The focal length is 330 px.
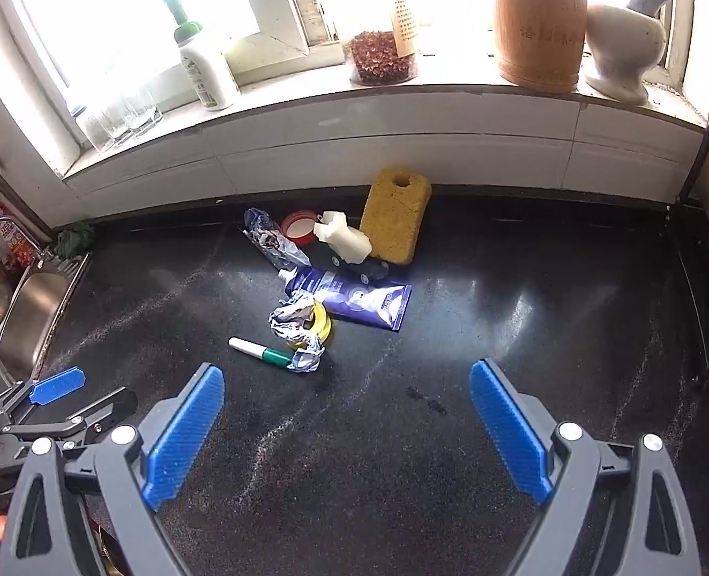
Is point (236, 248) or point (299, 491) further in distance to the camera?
point (236, 248)

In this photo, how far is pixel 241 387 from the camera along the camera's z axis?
338 millimetres

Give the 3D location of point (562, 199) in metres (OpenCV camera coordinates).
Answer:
(0.252, -0.104, 0.330)

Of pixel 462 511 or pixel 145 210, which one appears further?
pixel 145 210

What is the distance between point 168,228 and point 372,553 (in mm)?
585

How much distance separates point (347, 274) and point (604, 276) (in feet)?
1.02

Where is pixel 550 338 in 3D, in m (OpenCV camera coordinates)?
(0.200, 0.053, 0.292)

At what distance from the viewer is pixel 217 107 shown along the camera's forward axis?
0.34 meters

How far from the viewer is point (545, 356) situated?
28.4 cm

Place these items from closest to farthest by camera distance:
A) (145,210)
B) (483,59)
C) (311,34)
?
(483,59) < (311,34) < (145,210)

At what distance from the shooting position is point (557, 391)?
26.3cm

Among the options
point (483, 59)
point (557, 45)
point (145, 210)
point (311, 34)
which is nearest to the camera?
point (557, 45)

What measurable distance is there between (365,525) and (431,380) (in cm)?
15.3

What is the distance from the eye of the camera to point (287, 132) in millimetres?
350

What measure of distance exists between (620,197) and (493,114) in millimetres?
213

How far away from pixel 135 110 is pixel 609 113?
2.158 ft

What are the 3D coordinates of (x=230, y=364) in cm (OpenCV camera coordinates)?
(-14.3, 9.0, 35.6)

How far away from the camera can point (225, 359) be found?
0.36 metres

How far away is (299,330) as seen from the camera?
308 millimetres

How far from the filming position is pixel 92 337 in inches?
17.07

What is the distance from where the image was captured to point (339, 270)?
15.19 inches

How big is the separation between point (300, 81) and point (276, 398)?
1.195ft

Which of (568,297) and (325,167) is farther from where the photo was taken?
(325,167)
